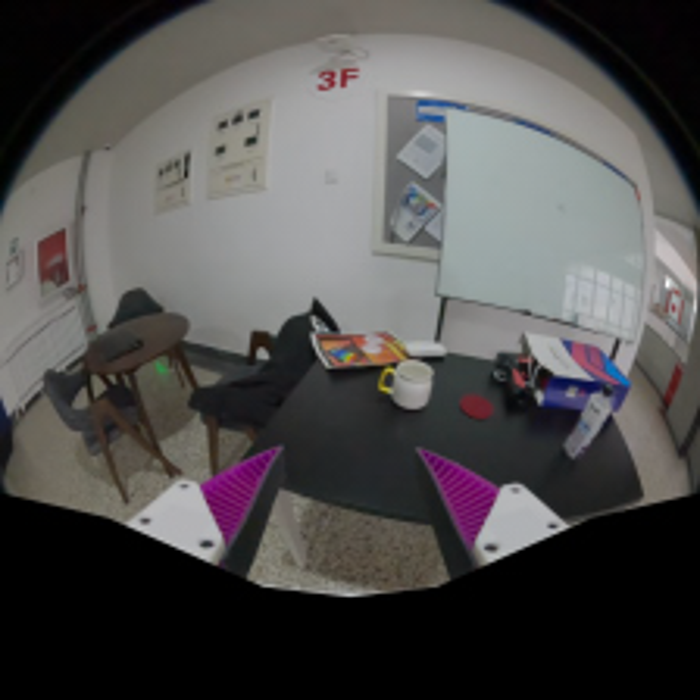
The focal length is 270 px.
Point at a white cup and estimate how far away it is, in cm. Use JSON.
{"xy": [410, 389], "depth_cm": 58.1}
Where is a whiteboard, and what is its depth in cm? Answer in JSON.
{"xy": [535, 223], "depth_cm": 84.8}
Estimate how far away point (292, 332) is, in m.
1.07
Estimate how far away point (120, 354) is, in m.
0.92
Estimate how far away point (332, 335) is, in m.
0.90
